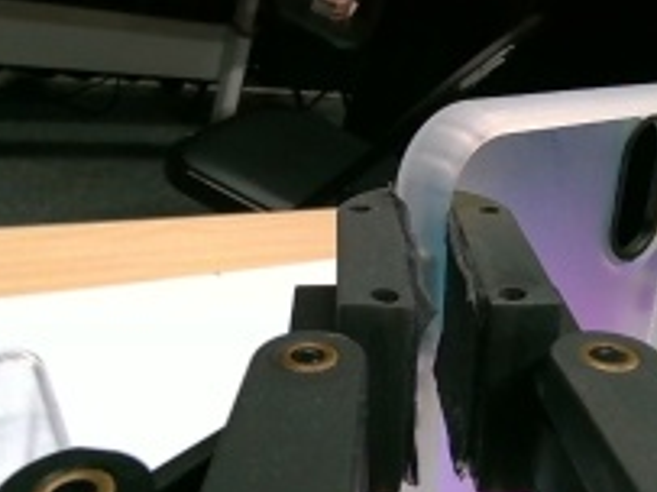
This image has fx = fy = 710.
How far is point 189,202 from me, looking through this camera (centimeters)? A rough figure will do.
About 181 centimeters from the camera.
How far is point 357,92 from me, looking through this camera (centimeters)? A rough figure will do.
About 168 centimeters from the camera.
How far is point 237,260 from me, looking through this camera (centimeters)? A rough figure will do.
About 52 centimeters from the camera.
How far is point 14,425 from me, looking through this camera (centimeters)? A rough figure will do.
About 28 centimeters from the camera.
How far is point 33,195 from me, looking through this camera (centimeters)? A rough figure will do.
About 167 centimeters from the camera.
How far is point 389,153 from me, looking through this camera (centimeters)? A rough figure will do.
About 90 centimeters from the camera.
